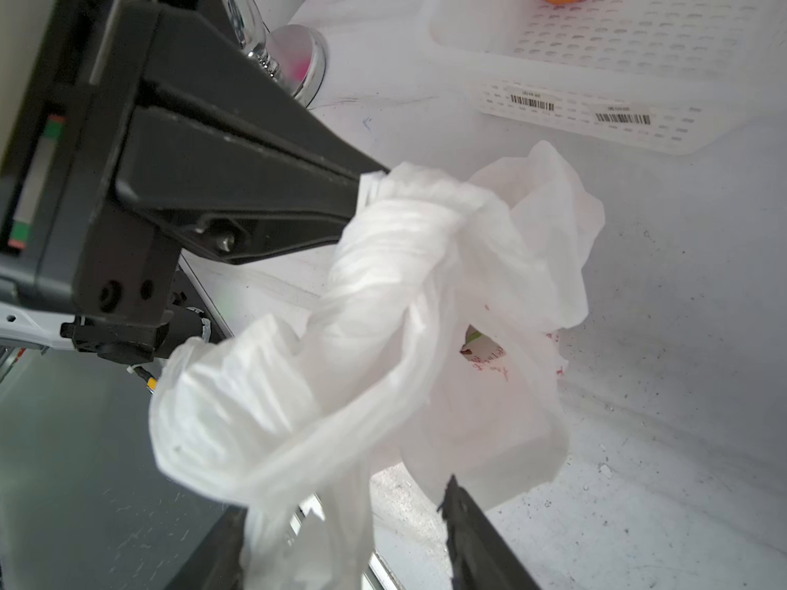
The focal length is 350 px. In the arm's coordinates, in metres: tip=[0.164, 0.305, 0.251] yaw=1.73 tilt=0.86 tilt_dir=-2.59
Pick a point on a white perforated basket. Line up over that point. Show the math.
White perforated basket: pixel (739, 59)
Spot straight below the gripper: (356, 506)
Offset right in the image ≈ 0.244 m
Offset up in the image ≈ 0.291 m
Image right, in the arm's axes = (cos(yaw), sin(yaw)) = (cos(1.73), sin(1.73)) = (-0.159, 0.987)
Image up, in the arm's axes = (-sin(yaw), cos(yaw)) = (-0.987, -0.159)
Move = offset right * image right + offset up * image up = 0.244 * (-0.159, 0.987) + 0.291 * (-0.987, -0.159) = (-0.326, 0.195) m
New position = tip + move = (0.164, 0.305) + (-0.326, 0.195) = (-0.162, 0.500) m
Length of the move = sqrt((-0.326)^2 + 0.195^2) = 0.380 m
Already lined up (within 0.02 m)? 0.380 >= 0.02, so no
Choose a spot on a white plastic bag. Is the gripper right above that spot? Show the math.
White plastic bag: pixel (275, 409)
Spot straight below the gripper: (356, 506)
Offset right in the image ≈ -0.003 m
Offset up in the image ≈ 0.022 m
Image right, in the arm's axes = (cos(yaw), sin(yaw)) = (cos(1.73), sin(1.73)) = (-0.159, 0.987)
Image up, in the arm's axes = (-sin(yaw), cos(yaw)) = (-0.987, -0.159)
Move = offset right * image right + offset up * image up = -0.003 * (-0.159, 0.987) + 0.022 * (-0.987, -0.159) = (-0.021, -0.006) m
New position = tip + move = (0.164, 0.305) + (-0.021, -0.006) = (0.143, 0.299) m
Length of the move = sqrt((-0.021)^2 + (-0.006)^2) = 0.022 m
Lined up (within 0.02 m)? 0.022 >= 0.02, so no
